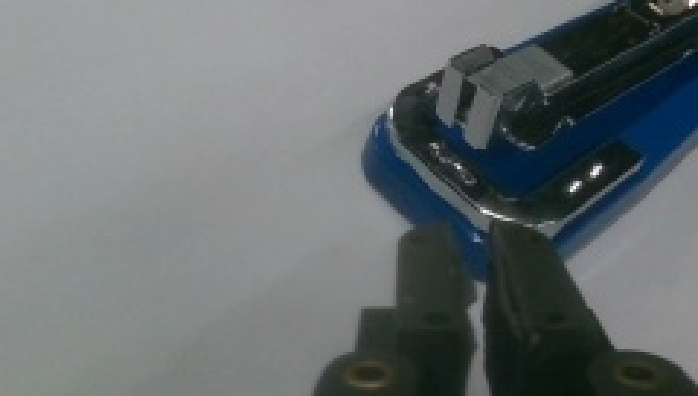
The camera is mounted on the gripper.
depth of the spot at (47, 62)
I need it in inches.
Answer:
7.3 inches
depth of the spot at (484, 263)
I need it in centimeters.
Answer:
13.8 centimeters
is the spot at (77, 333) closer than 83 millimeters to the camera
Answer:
nope
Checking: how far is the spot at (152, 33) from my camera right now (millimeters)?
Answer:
196 millimeters
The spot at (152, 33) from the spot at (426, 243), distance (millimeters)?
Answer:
131 millimeters
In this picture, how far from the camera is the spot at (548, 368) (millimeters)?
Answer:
73 millimeters
